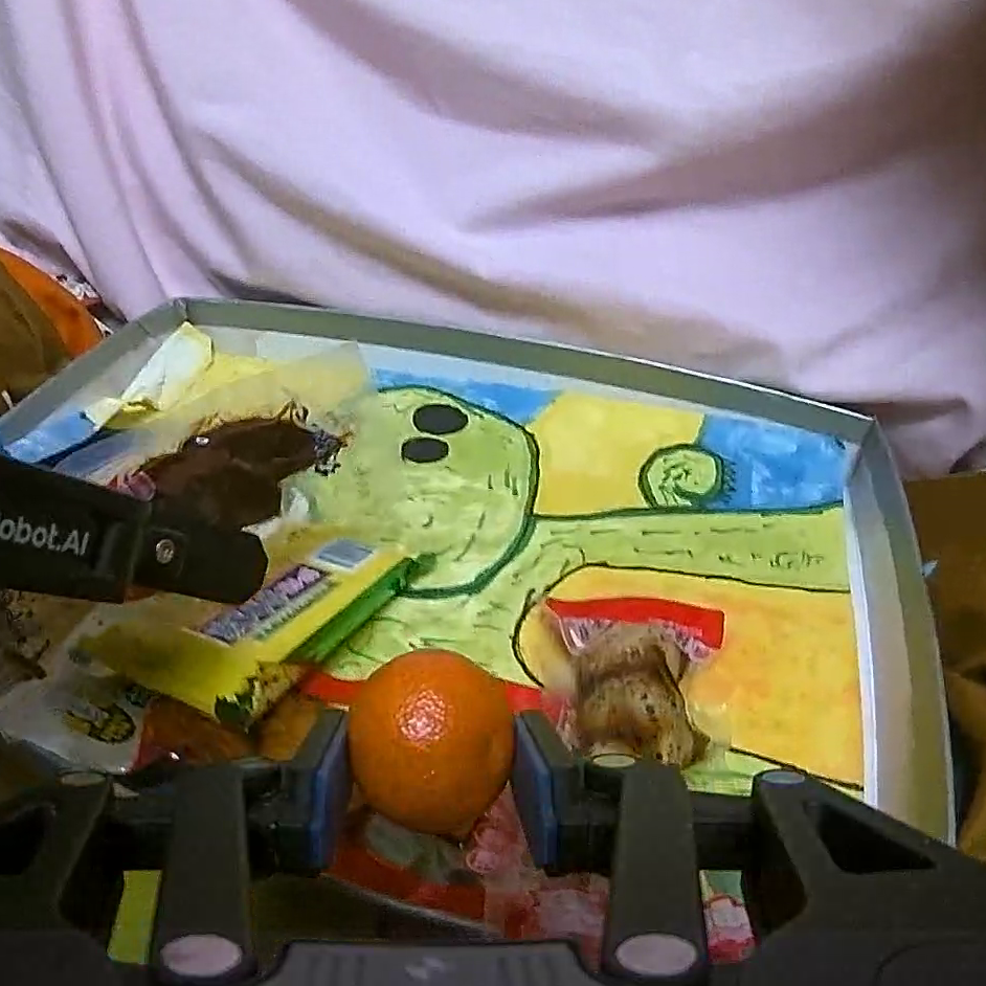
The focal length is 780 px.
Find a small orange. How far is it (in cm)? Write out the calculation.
Position in the image: (432, 739)
Opposite edges: (382, 815), (477, 665)
Apparent size = √((477 - 382)² + (815 - 665)²) = 178 px
Actual size ≈ 3.1 cm
Distance from the camera = focal length · actual size / apparent size = 780 · 3.1 / 178 = 13.6 cm
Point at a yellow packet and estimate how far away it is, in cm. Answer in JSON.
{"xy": [228, 664], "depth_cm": 19.0}
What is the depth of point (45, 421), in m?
0.31
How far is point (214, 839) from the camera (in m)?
0.07
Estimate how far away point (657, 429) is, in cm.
31.4
